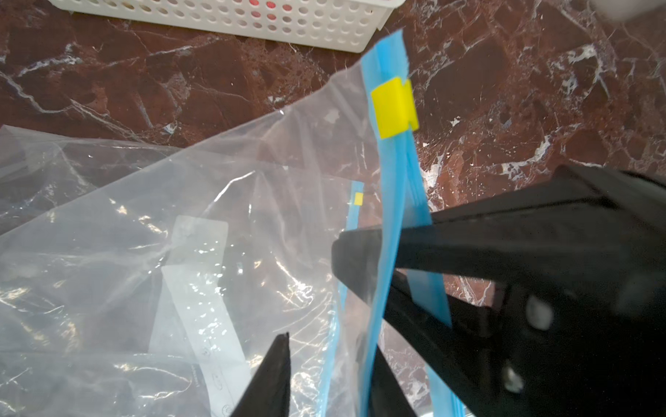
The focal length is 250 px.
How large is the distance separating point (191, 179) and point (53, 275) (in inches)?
5.93

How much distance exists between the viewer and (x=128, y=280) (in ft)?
0.78

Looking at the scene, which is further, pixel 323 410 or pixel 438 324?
pixel 323 410

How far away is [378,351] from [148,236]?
0.26m

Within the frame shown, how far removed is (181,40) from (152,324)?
0.904 ft

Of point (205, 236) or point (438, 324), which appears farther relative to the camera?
point (205, 236)

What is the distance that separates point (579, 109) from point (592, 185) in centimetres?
40.8

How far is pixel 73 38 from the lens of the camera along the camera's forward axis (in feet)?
0.76

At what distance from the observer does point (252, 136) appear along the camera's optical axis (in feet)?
0.87

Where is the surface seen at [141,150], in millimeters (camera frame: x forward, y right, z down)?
(242, -195, -55)

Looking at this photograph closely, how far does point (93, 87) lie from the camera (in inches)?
9.23

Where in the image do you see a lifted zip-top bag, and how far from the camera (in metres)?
(239, 200), 0.261 metres

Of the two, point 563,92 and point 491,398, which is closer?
point 491,398

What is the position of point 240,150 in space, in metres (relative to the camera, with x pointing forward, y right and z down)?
(0.262, -0.100, -0.059)

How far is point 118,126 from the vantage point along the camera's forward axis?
0.24 meters

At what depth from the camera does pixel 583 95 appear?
1.176 ft

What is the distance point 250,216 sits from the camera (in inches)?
10.36

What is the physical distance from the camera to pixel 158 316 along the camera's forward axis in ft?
0.80
